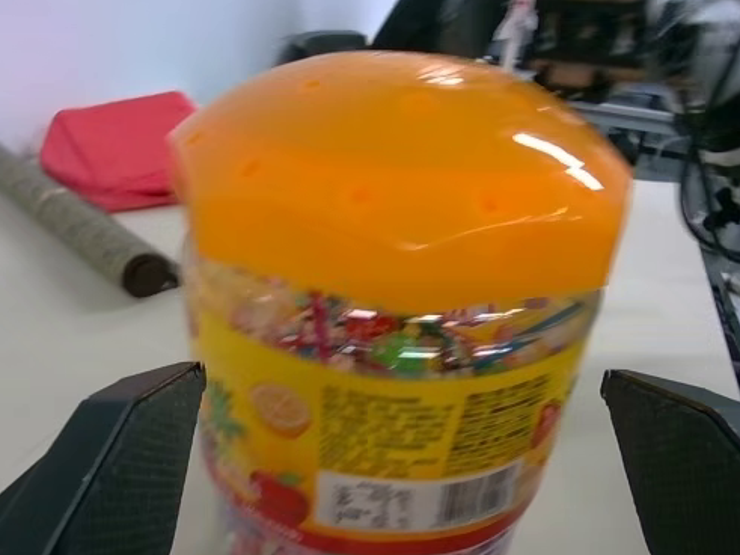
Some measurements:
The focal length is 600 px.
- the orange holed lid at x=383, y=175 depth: 12 centimeters
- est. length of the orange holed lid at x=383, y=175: 12 centimeters
